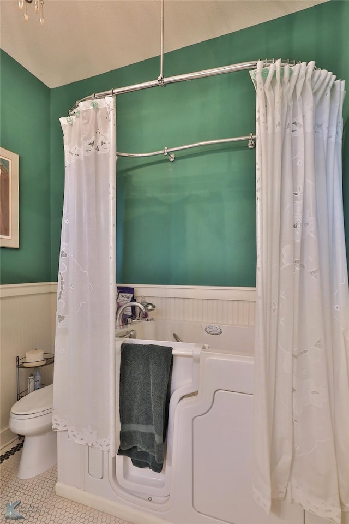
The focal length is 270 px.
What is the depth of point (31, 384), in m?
2.094
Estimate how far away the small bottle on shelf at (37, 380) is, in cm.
212.1
